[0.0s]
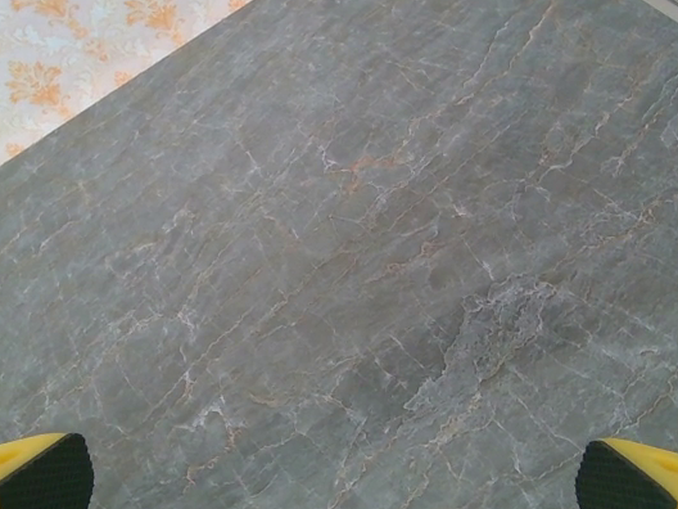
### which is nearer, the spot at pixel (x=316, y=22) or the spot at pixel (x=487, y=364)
The spot at pixel (x=487, y=364), I think.

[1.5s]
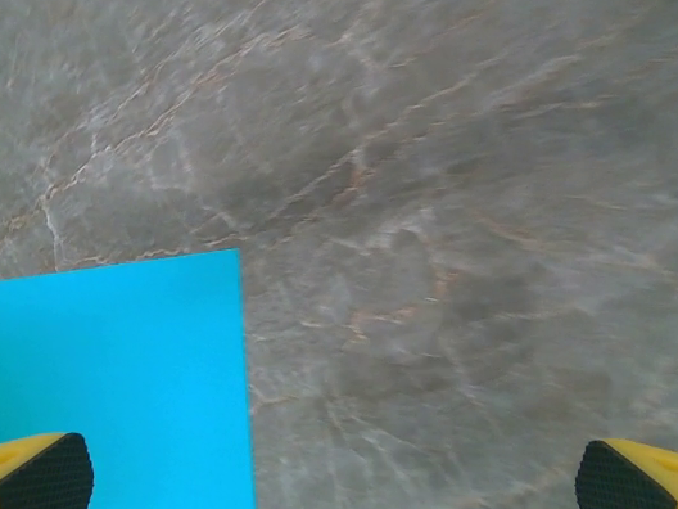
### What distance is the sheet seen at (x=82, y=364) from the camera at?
That's 20.0 centimetres.

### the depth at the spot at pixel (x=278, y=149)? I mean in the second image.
Approximately 18.8 centimetres.

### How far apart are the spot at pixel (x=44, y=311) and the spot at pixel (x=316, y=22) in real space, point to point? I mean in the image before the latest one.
32.7 centimetres

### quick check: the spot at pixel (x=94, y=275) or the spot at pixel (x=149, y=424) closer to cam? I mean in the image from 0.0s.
Pretty sure it's the spot at pixel (x=149, y=424).

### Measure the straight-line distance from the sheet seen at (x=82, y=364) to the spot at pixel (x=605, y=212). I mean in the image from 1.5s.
I get 20.0 centimetres.

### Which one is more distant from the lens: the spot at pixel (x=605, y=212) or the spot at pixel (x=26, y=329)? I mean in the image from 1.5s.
The spot at pixel (x=26, y=329) is further away.

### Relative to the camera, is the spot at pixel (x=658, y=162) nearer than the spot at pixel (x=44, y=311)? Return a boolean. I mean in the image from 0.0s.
True

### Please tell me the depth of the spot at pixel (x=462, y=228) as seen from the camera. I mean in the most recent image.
The camera is 16.6 centimetres from the spot at pixel (x=462, y=228).

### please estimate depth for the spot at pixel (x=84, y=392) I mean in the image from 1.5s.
About 19.9 centimetres.

